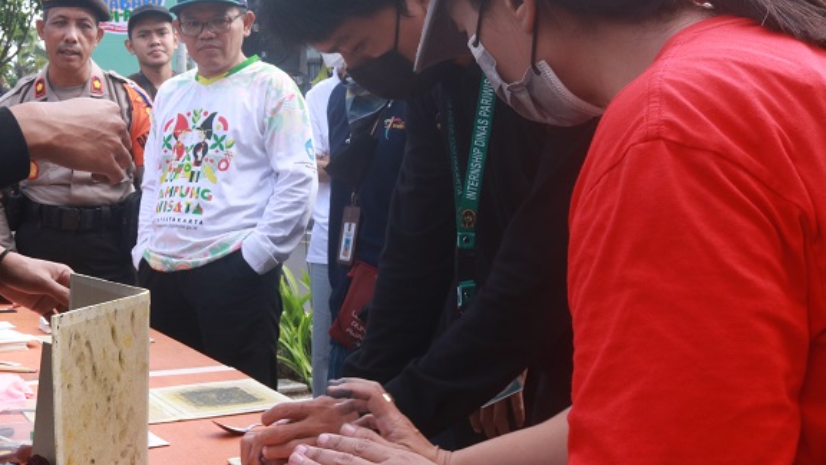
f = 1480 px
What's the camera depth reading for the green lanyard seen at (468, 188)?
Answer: 60.4 inches
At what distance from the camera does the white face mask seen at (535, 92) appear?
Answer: 46.4 inches
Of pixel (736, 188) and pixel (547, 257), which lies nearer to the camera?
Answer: pixel (736, 188)
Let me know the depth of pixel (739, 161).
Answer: 35.4 inches
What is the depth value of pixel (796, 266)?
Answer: 35.4 inches
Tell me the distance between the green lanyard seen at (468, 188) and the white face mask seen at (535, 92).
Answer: 14.5 inches
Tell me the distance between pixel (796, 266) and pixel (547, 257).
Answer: 20.5 inches
